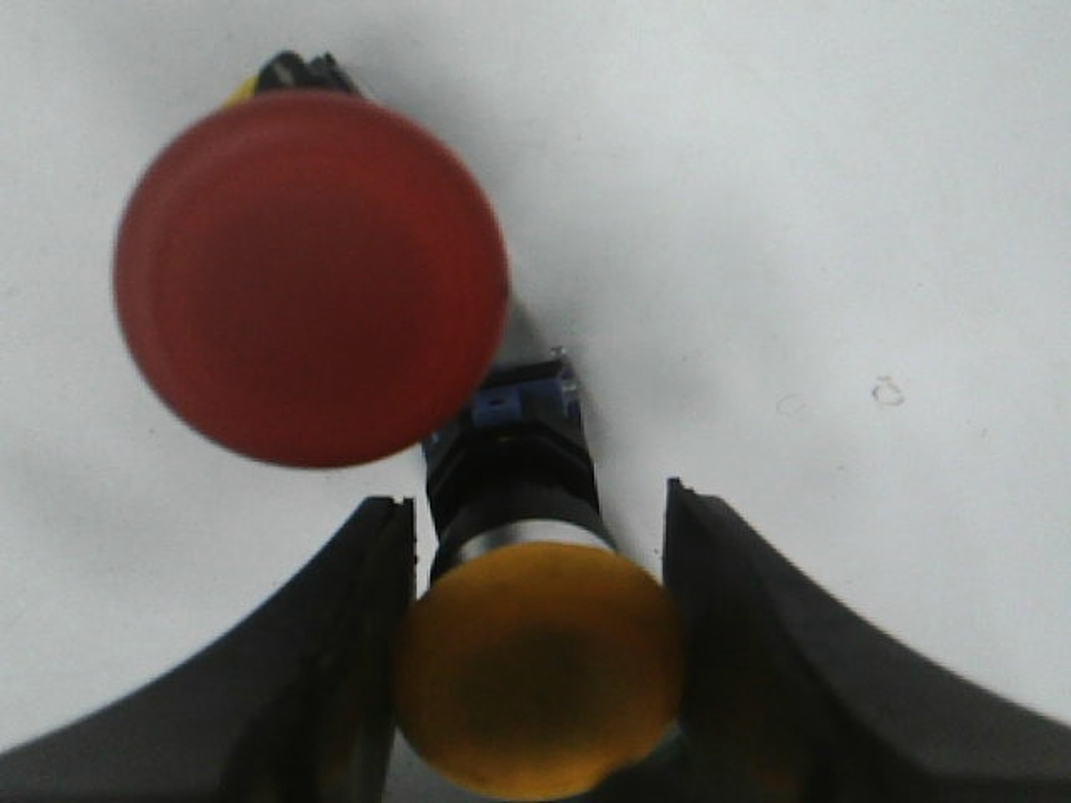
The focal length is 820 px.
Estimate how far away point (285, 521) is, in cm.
17.1
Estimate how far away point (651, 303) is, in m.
0.171
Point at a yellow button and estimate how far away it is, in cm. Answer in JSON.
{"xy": [539, 671], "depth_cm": 9.9}
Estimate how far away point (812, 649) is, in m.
0.077
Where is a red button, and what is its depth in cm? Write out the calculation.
Pixel: (310, 276)
Opposite edges: (184, 133), (437, 427)
Size in pixels = sqrt((437 - 184)^2 + (427 - 133)^2) = 388 px
True size ≈ 3.8 cm
Depth = focal length * true size / size in pixels = 820 * 3.8 / 388 = 8.0 cm
